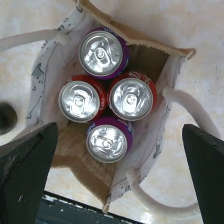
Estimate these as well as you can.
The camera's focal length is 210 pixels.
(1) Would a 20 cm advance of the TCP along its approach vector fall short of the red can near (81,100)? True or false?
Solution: False
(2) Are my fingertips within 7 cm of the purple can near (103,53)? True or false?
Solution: False
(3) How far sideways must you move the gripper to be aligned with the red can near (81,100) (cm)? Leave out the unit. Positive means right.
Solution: -5.1
